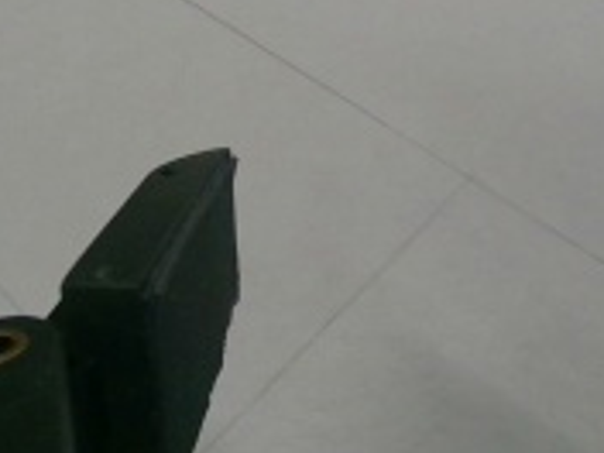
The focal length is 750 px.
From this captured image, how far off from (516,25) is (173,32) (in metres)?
0.100

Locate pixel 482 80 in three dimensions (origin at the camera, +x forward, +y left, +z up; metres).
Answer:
(0.193, -0.048, 0.039)

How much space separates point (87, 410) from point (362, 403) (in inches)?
3.44

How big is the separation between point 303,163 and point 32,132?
3.00 inches

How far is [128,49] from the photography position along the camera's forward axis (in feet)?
0.720

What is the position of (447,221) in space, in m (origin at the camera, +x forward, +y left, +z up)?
(0.172, -0.034, 0.001)

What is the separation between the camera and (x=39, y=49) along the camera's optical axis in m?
0.226

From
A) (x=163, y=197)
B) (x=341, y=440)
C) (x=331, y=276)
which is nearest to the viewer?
(x=163, y=197)

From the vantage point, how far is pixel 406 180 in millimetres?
180

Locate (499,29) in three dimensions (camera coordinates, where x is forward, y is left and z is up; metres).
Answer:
(0.202, -0.056, 0.055)

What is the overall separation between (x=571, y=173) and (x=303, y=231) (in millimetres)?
65

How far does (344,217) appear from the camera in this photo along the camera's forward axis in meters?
0.177

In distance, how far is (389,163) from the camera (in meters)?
0.184

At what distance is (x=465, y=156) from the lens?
0.595ft

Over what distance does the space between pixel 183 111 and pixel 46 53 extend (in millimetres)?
52

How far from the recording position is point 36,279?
7.14 inches

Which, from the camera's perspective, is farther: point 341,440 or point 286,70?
point 286,70

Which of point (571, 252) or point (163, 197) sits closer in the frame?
point (163, 197)

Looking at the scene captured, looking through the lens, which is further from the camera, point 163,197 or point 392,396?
point 392,396

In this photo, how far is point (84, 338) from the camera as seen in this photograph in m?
0.073

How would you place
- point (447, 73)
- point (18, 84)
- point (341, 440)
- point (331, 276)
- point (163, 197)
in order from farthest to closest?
point (18, 84), point (447, 73), point (331, 276), point (341, 440), point (163, 197)

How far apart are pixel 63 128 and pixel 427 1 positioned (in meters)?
0.108

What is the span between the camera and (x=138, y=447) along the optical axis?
7.5cm
